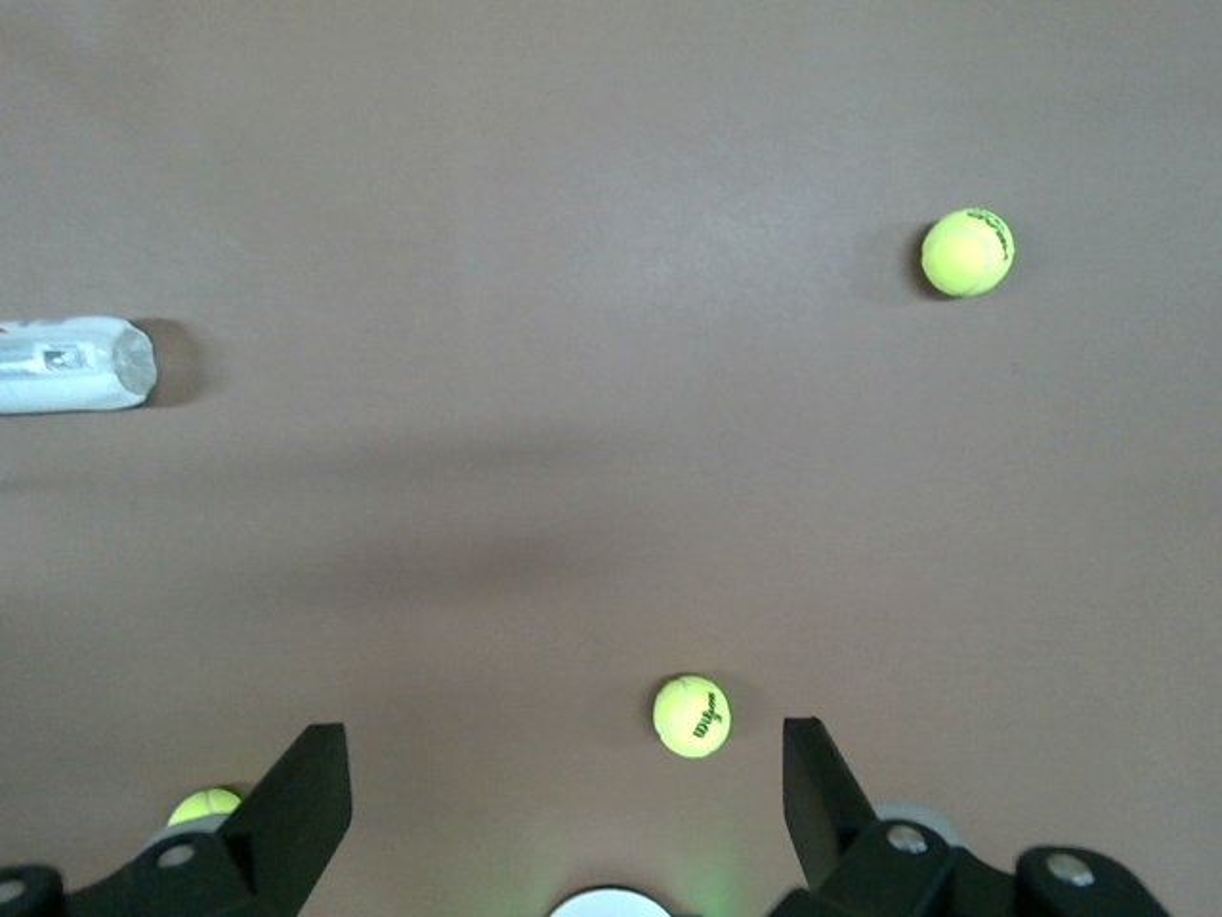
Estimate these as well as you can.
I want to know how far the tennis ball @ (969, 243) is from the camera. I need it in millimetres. about 570 mm
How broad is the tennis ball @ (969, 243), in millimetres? about 67 mm
